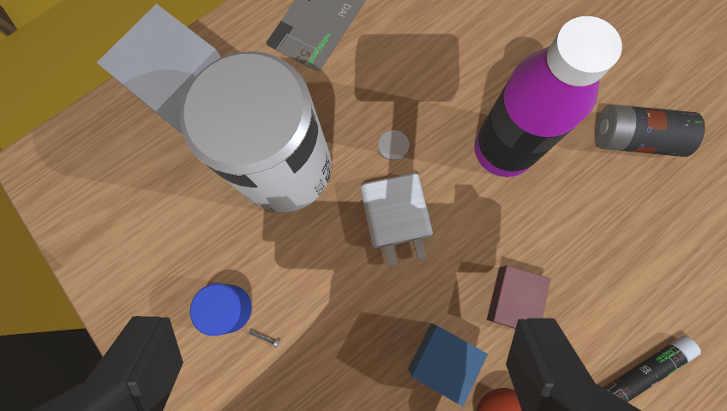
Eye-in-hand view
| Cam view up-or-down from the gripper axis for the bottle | up |
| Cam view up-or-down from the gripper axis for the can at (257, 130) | up |
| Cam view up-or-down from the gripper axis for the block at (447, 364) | down |
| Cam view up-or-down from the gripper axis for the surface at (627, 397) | down |
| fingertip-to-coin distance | 23 cm |
